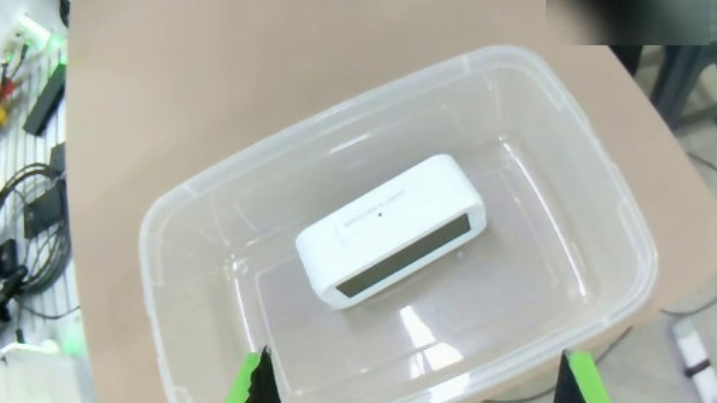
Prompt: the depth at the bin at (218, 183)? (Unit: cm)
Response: 37.1

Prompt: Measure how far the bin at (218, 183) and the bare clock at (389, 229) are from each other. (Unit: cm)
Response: 13.4

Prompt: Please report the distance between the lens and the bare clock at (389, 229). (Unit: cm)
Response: 35.1

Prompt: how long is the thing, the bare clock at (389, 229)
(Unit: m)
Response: 0.133

